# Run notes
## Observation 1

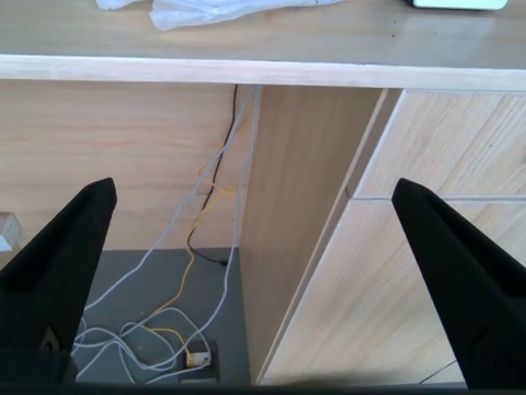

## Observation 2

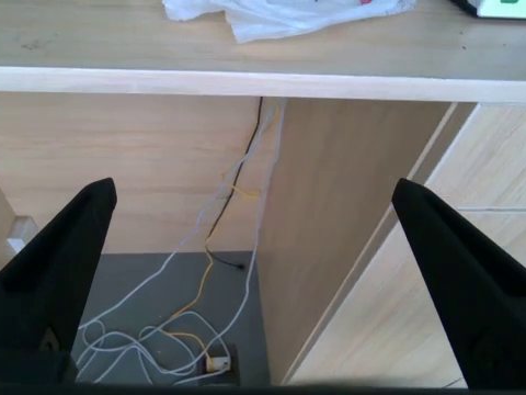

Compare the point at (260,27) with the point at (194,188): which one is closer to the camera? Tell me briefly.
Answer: The nearer one is the point at (260,27).
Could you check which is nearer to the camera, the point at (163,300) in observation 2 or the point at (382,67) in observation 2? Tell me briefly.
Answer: It looks like the point at (382,67) in observation 2 is nearer.
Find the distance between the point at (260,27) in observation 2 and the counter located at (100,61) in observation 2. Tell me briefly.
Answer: Around 11.7cm.
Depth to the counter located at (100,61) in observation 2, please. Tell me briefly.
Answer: It's 24.9cm away.
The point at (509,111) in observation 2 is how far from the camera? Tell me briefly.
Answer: Roughly 31.9cm.
